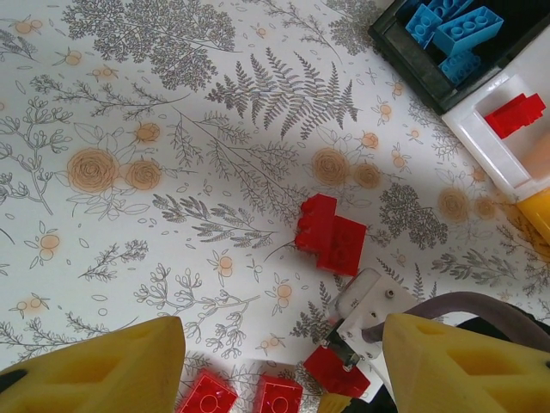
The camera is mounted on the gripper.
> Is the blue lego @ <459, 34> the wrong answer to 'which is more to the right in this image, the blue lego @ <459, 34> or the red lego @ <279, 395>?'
No.
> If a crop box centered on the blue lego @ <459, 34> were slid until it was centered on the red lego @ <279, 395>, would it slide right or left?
Left.
